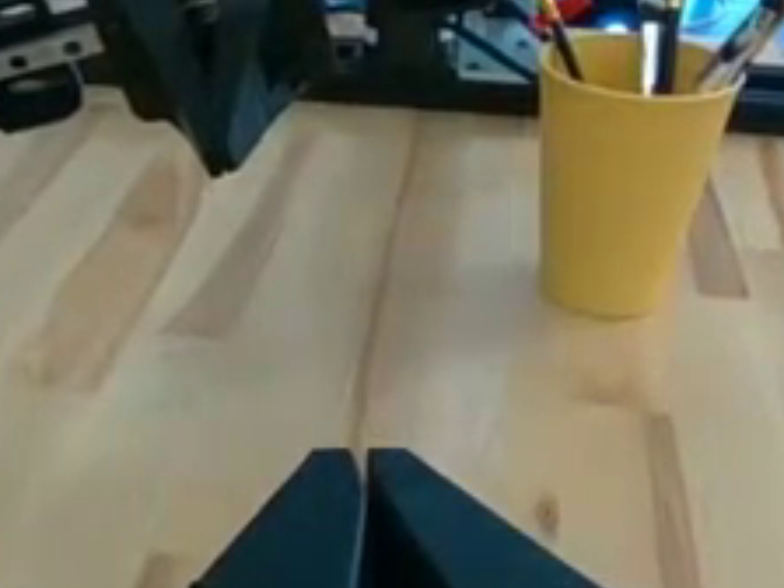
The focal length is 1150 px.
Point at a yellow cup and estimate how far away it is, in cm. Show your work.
Pixel: (628, 145)
Endpoints: (542, 150), (694, 205)
Apparent span = sqrt((694 - 542)^2 + (205 - 150)^2) = 162 px
True span: about 6.5 cm
Distance from the camera = focal length * true span / apparent span = 1150 * 6.5 / 162 = 46.1 cm
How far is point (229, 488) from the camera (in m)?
0.399
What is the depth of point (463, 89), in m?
0.700
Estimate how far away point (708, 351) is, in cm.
47.5
